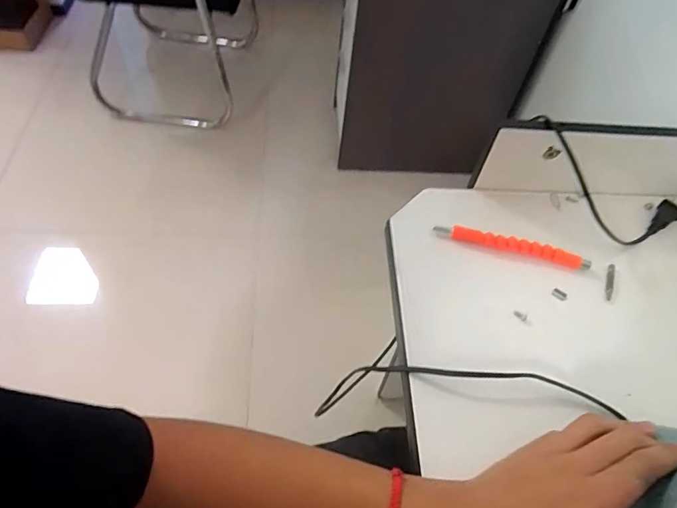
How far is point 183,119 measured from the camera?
1557 millimetres

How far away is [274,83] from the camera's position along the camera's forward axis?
195.7 cm

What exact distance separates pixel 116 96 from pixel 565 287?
147.9 centimetres

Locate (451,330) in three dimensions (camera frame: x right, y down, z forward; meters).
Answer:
(0.113, 0.076, 0.474)

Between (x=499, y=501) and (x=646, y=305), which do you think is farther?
(x=646, y=305)

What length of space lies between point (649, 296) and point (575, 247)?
0.087 metres

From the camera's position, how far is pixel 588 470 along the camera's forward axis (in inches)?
12.88

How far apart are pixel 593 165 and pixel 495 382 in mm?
295

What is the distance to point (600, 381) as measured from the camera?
0.438m

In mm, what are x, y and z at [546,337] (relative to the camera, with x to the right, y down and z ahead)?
(202, 81, 462)

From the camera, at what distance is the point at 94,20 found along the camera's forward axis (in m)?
1.348

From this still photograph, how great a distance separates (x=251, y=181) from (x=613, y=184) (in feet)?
4.229

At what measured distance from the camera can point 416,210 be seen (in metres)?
0.535

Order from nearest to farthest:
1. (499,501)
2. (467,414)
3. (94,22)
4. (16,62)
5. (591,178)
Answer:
(499,501) → (467,414) → (591,178) → (94,22) → (16,62)

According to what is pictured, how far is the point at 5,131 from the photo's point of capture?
1692 millimetres

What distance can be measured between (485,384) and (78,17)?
1501mm

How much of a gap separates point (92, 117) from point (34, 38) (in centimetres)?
35.4

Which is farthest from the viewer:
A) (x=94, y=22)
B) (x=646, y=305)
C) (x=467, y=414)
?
(x=94, y=22)

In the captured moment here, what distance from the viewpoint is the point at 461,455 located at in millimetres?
425

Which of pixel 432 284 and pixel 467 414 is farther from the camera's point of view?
pixel 432 284

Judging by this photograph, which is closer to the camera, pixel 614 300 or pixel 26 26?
pixel 614 300

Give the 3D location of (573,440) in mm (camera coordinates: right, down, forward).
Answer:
(173, 138, 352)

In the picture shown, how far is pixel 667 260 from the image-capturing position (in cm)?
53.1
